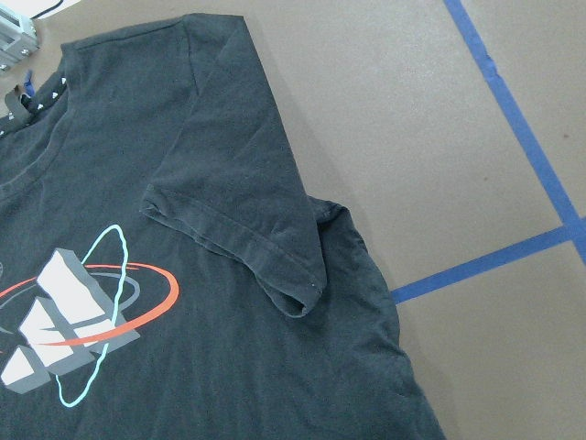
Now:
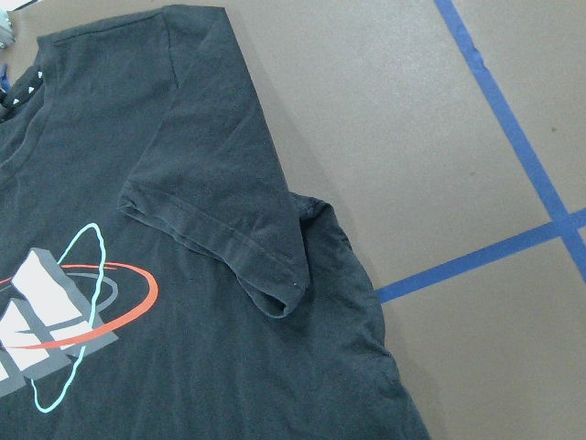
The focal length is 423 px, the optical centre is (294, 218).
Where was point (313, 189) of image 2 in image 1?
[329, 192]
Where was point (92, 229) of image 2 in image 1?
[115, 230]
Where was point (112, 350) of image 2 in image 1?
[134, 347]
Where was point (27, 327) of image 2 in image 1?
[51, 325]
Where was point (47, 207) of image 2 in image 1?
[71, 209]
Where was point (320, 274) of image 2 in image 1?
[337, 275]
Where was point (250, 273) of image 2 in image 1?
[269, 274]
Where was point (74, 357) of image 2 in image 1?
[98, 354]
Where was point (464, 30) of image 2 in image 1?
[478, 39]
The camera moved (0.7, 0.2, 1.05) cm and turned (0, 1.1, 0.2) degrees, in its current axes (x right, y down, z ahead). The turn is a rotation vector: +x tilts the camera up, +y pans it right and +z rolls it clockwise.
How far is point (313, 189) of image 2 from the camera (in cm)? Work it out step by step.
Match in image 1: (329, 192)
Lens distortion: small
Without the rotation = (329, 192) rotated by (0, -1.1, -0.2) degrees = (321, 192)
Disparity in x = 321 - 313 = 8 px, too small to triangulate
Depth ≈ 31.3 cm
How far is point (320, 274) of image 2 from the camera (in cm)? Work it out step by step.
Match in image 1: (337, 275)
Lens distortion: small
Without the rotation = (337, 275) rotated by (0, -1.1, -0.2) degrees = (329, 275)
Disparity in x = 329 - 320 = 9 px, too small to triangulate
Depth ≈ 29.5 cm
